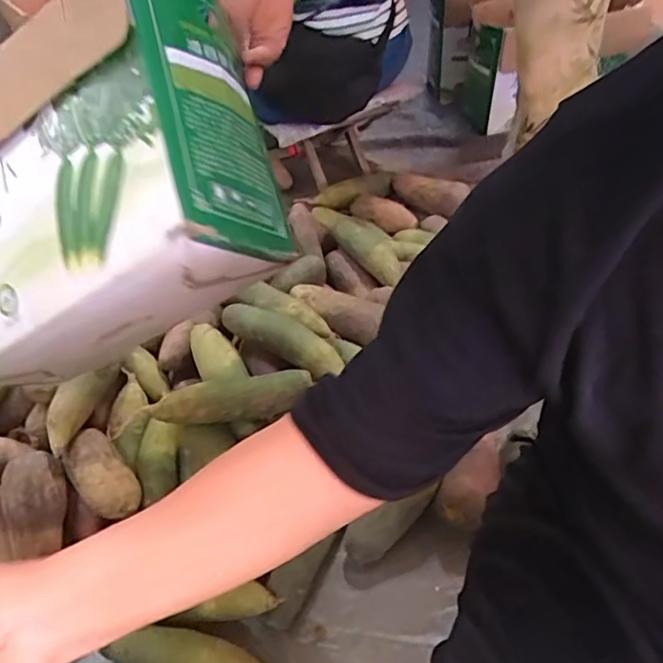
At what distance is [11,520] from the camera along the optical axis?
2.322ft

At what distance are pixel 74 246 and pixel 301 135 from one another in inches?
30.02

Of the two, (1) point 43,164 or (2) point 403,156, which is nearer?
(1) point 43,164

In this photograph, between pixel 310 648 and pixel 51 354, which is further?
pixel 310 648

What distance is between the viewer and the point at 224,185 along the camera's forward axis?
1.505 feet

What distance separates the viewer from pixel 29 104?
23.69 inches

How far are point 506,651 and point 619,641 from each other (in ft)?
0.21

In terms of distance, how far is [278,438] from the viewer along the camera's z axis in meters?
0.38

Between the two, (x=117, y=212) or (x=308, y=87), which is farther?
(x=308, y=87)

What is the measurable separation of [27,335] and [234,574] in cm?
30.1

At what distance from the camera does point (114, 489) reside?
0.75 m

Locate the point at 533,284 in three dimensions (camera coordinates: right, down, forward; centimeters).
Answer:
(8.0, -1.9, 23.3)

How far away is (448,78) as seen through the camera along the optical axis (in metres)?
1.53

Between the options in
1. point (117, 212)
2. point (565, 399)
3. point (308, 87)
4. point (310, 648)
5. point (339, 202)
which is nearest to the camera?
point (565, 399)

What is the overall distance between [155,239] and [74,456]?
0.45m

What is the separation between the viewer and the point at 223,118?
483 millimetres

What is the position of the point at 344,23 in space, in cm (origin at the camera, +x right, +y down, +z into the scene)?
(2.3, -55.1, 105.2)

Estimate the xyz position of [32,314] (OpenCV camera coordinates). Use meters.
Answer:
(-0.255, -0.014, 0.503)

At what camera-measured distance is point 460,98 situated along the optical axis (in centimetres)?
151.5

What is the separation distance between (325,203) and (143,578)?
1.01m

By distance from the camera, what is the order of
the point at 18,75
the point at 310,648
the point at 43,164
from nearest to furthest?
the point at 43,164
the point at 18,75
the point at 310,648

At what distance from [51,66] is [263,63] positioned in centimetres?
19.9

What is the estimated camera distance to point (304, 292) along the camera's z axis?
922 mm
